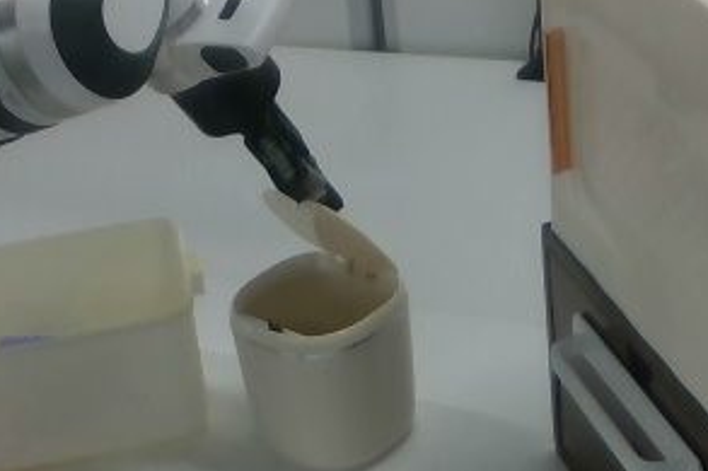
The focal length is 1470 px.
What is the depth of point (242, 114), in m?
1.047
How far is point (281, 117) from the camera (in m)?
1.081
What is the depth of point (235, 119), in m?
1.049
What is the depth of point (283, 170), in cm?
106.3
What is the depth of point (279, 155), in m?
1.065
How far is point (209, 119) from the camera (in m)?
1.050
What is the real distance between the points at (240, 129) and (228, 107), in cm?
2.1
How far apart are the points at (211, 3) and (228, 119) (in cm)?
8.9
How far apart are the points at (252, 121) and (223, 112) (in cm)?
2.3
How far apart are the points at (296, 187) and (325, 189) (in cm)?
5.6
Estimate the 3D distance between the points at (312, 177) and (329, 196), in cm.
5.5
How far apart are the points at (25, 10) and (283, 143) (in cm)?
24.3
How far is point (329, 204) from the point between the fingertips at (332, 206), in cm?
1.6
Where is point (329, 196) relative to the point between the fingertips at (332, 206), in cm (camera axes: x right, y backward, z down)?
-0.2, 2.3, -0.5
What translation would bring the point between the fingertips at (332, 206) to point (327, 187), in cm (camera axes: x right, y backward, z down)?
-0.4, 2.0, -1.3
